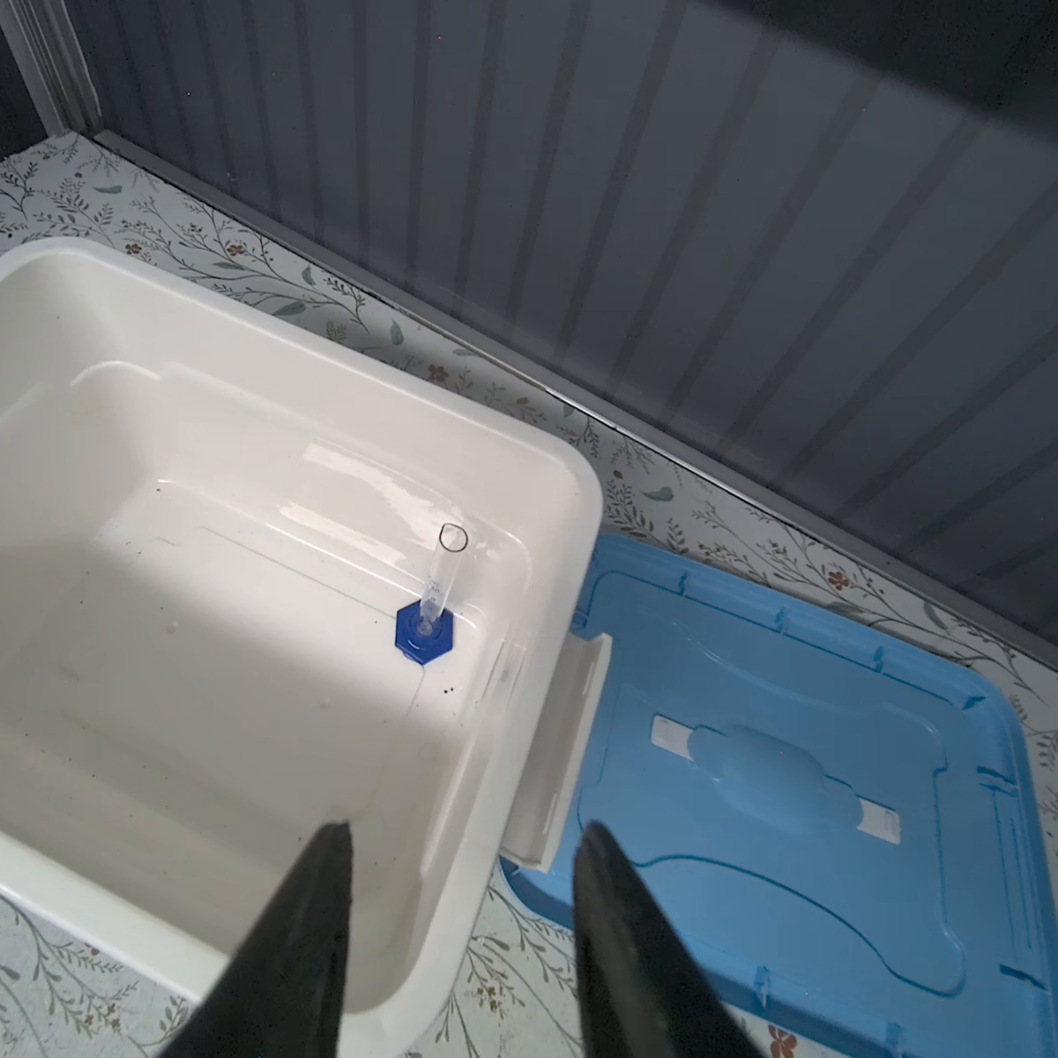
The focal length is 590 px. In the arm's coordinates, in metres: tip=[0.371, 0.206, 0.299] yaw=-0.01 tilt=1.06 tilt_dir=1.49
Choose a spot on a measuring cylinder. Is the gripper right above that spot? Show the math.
Measuring cylinder: pixel (435, 596)
Going straight down, the gripper lands at: (392, 914)
Gap right in the picture ≈ 0.015 m
Gap up in the picture ≈ 0.162 m
Picture right, in the arm's axes = (cos(yaw), sin(yaw)) = (cos(-0.01), sin(-0.01)) = (1.000, -0.010)
Picture up, in the arm's axes = (-sin(yaw), cos(yaw)) = (0.010, 1.000)
Move = gap right * picture right + gap up * picture up = 0.015 * (1.000, -0.010) + 0.162 * (0.010, 1.000) = (0.017, 0.162) m
Target = tip + move = (0.371, 0.206) + (0.017, 0.162) = (0.388, 0.368) m
Distance to move = sqrt(0.017^2 + 0.162^2) = 0.163 m
Lined up (within 0.02 m)? 0.163 >= 0.02, so no
